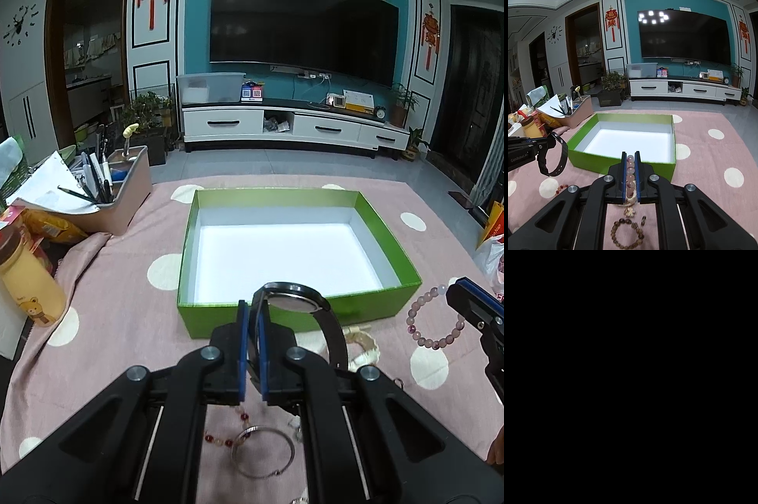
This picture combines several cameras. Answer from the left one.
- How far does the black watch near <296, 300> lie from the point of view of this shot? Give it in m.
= 0.116
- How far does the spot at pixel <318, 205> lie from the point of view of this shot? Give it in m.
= 0.385
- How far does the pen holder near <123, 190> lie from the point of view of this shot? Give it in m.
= 0.356
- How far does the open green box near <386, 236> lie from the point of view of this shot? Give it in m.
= 0.304
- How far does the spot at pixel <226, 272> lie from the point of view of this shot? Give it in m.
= 0.328
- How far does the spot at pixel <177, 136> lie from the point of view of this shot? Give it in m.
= 1.705
